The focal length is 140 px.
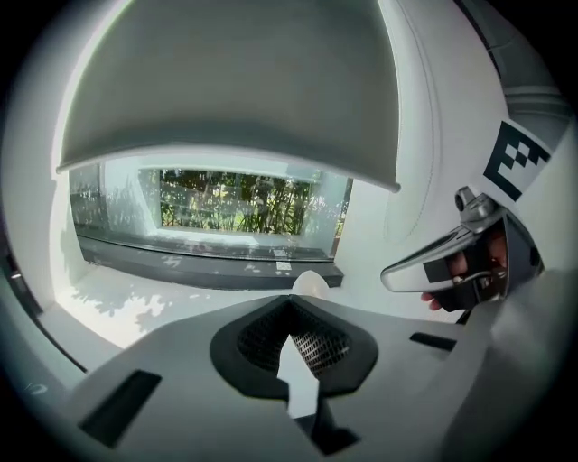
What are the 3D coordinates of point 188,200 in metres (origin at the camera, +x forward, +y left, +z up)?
(0.497, 0.423, 0.123)

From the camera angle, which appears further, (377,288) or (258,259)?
(258,259)

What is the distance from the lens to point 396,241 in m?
0.27

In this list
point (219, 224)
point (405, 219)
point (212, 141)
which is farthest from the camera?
point (219, 224)

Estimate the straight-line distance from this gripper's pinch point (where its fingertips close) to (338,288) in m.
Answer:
0.35

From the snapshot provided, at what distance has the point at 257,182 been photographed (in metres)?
0.53

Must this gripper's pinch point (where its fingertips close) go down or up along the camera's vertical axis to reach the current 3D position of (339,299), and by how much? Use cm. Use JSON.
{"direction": "down", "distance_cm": 14.6}

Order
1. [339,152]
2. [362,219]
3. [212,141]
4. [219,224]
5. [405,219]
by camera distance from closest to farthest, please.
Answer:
[212,141] < [339,152] < [405,219] < [362,219] < [219,224]

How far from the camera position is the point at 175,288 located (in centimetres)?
28.3

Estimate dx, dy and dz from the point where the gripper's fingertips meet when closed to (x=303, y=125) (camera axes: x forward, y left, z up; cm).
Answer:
(5.5, -1.4, 20.0)

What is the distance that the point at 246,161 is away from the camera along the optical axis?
48.8 centimetres

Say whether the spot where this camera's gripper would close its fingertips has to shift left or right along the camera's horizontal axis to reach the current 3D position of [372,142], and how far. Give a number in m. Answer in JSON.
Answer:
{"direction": "right", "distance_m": 0.138}

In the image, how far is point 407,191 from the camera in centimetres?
24.1

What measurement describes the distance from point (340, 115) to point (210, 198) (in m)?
0.53

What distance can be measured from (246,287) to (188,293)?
152 mm

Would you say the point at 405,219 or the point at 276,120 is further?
the point at 405,219

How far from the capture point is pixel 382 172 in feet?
0.69

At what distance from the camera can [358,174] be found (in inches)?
7.95

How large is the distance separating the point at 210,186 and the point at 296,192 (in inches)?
14.14

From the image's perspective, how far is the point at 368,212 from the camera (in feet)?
1.14

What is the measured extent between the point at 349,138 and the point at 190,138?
23.2cm

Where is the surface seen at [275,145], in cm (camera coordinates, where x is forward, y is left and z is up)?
(16.5, 1.8, 11.3)

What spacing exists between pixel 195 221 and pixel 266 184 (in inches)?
13.87

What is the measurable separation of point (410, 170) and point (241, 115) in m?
0.35

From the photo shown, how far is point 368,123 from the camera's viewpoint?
0.587ft

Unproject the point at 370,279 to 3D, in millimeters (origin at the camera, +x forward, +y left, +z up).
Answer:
(318, -219, -132)

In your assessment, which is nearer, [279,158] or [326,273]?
[279,158]
